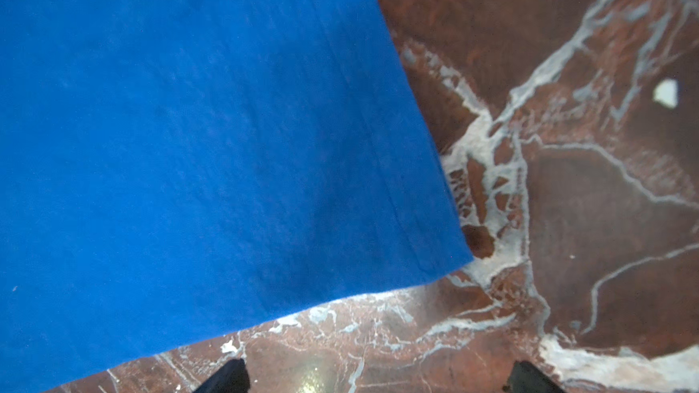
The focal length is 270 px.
**Question:** If objects were handed over in order from the top of the image to the bottom, which of the marble at (610, 190) or the small white fleck at (666, 90) would be handed over last?
A: the small white fleck
B: the marble
**Answer:** B

**Question:** Which way should the small white fleck at (666, 90) slide to reach the farther side edge of the photo, left or right?
A: left
B: right
**Answer:** A

